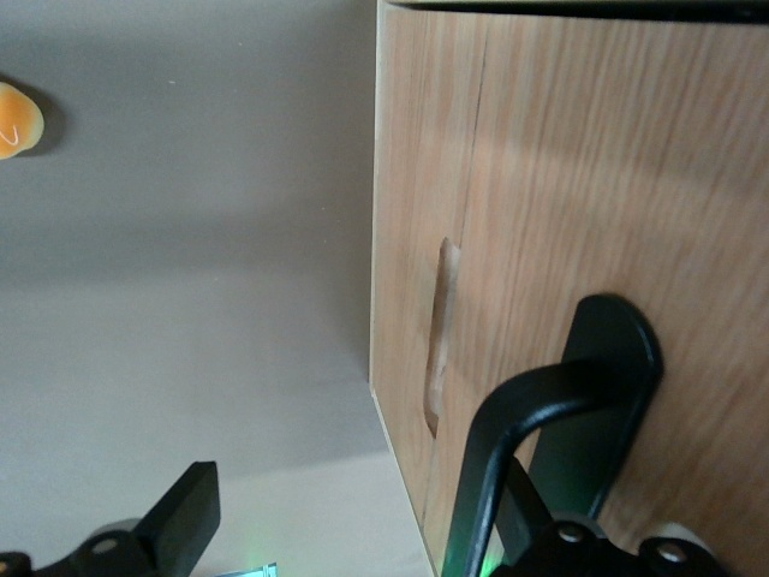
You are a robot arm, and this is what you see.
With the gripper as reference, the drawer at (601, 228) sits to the right.
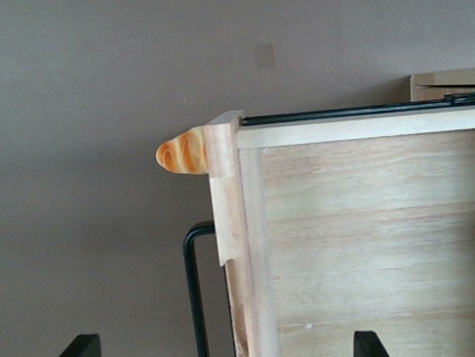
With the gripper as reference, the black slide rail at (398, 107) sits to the right.
